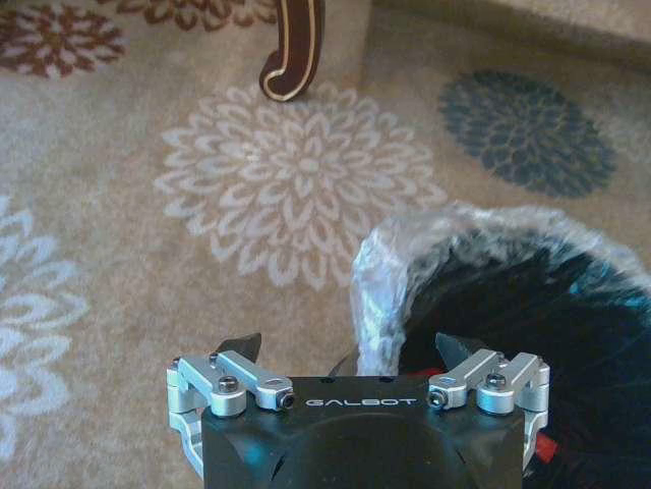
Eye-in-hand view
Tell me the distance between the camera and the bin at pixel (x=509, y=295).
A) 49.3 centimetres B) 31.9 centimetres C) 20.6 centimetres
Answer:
B
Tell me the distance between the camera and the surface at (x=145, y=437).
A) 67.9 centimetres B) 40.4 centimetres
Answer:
B
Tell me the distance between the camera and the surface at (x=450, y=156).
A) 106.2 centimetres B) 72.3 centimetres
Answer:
B
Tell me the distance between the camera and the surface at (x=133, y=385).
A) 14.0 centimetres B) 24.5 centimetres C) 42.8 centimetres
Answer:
C
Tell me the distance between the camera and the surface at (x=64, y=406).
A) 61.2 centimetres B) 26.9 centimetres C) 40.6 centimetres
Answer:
C
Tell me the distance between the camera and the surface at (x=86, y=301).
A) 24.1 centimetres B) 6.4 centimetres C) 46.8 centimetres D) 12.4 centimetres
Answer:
C
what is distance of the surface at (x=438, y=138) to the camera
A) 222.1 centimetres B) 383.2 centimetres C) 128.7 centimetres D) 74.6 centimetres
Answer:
D
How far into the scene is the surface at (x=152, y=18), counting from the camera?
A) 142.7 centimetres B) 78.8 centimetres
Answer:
B
